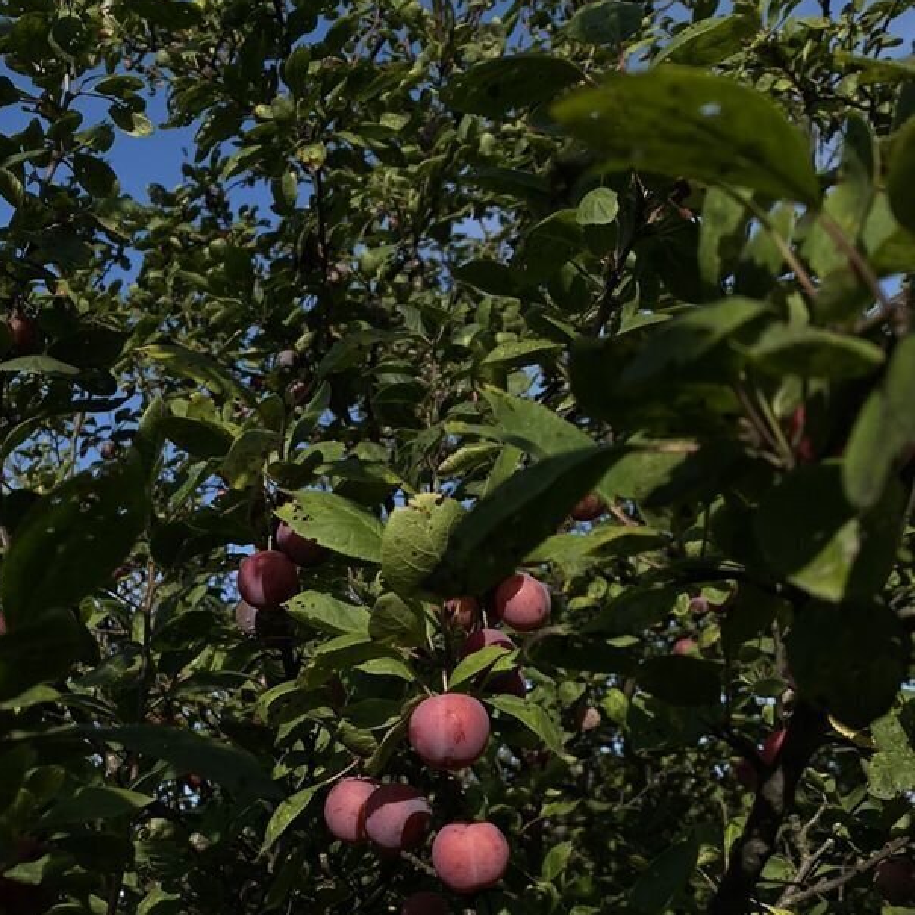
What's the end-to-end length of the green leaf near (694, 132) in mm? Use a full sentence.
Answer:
The longest visible dimension of the green leaf near (694, 132) is 71 millimetres.
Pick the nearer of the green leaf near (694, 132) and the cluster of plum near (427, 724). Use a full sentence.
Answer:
Checking the green leaf near (694, 132) against the cluster of plum near (427, 724), the one with less depth is the green leaf.
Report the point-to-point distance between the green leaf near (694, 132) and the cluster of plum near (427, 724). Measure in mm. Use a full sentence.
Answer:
The green leaf near (694, 132) and the cluster of plum near (427, 724) are 356 millimetres apart.
